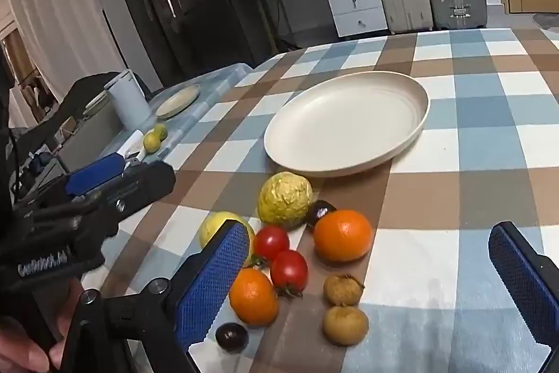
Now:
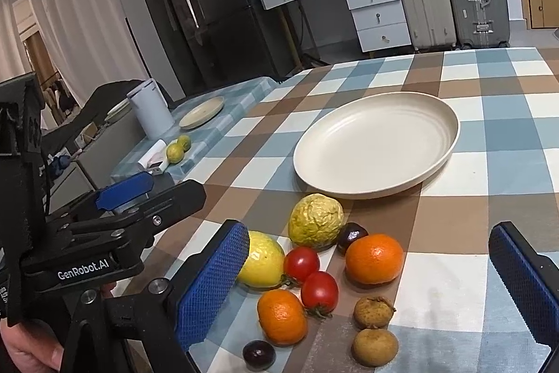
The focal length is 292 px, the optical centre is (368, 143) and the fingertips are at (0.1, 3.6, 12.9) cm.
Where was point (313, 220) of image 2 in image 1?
[281, 198]
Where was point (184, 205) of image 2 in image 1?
[152, 189]
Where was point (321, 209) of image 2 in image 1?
[289, 186]
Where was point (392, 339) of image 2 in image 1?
[362, 316]
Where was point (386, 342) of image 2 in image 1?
[355, 319]
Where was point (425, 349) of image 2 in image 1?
[397, 327]
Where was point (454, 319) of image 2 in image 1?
[427, 296]
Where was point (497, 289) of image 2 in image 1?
[469, 264]
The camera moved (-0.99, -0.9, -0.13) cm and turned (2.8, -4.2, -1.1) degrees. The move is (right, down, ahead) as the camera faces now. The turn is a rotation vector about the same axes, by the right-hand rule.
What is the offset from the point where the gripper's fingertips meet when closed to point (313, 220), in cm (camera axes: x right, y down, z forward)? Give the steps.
Same point in image 1: (281, 198)
Lens distortion: too large to triangulate
Estimated depth ≈ 23.3 cm
Right of the camera ≈ -4.6 cm
Down from the camera ≈ 6.4 cm
Offset = (right, down, depth) − fingertips = (-4.6, 6.4, 23.3) − (0.1, 3.6, 12.9) = (-4.7, 2.8, 10.4) cm
Between the fingers? no
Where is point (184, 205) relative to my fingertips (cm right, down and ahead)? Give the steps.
Same point in image 1: (152, 189)
Lens distortion: too large to triangulate
Estimated depth ≈ 14.3 cm
Right of the camera ≈ -10.9 cm
Down from the camera ≈ 3.6 cm
Offset = (right, down, depth) − fingertips = (-10.9, 3.6, 14.3) − (0.1, 3.6, 12.9) = (-11.0, 0.0, 1.4) cm
Between the fingers? no
